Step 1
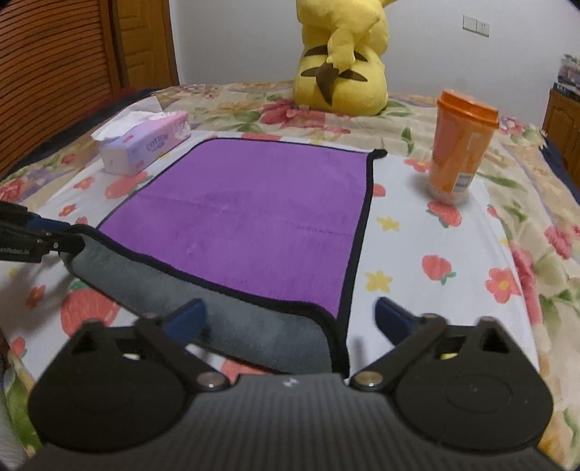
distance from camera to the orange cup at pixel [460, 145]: 24.4 cm
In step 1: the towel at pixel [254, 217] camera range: 27.6 cm
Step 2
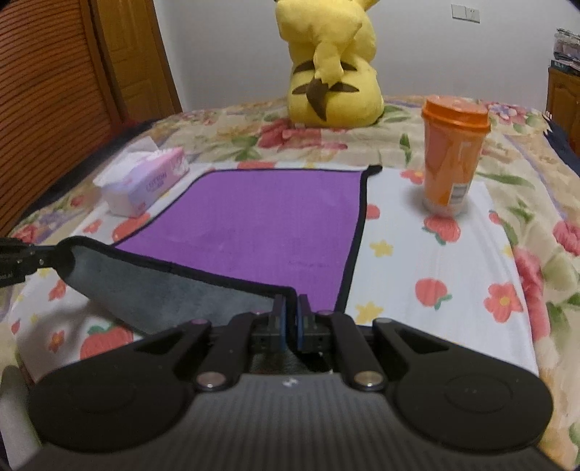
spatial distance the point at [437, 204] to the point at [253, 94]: 164.6 cm
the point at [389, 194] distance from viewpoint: 34.3 cm
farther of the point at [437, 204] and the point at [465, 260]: the point at [437, 204]
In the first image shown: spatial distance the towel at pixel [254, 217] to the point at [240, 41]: 168.3 cm
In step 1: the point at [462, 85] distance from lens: 114.9 cm
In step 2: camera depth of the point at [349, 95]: 53.2 cm
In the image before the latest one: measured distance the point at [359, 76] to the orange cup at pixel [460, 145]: 38.8 cm
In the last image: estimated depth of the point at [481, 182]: 33.9 cm
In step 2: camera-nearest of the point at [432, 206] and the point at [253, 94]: the point at [432, 206]
